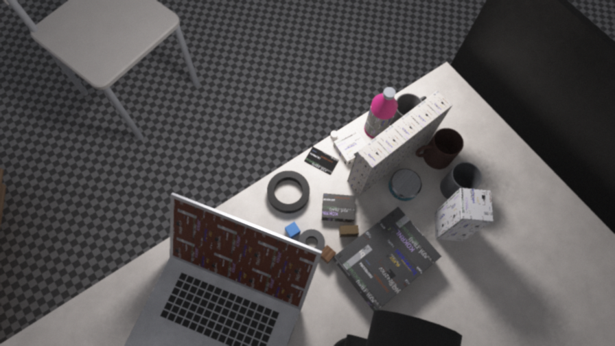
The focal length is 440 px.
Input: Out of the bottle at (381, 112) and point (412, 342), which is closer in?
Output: point (412, 342)
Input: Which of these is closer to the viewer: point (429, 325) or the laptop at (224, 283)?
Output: point (429, 325)
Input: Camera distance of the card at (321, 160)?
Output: 1233 mm
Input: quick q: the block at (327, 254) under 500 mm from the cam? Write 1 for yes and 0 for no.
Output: 0
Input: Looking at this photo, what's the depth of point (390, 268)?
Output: 1072 mm
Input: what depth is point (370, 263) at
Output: 1074 mm
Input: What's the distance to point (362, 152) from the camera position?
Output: 1031 mm
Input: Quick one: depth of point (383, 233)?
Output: 1104 mm
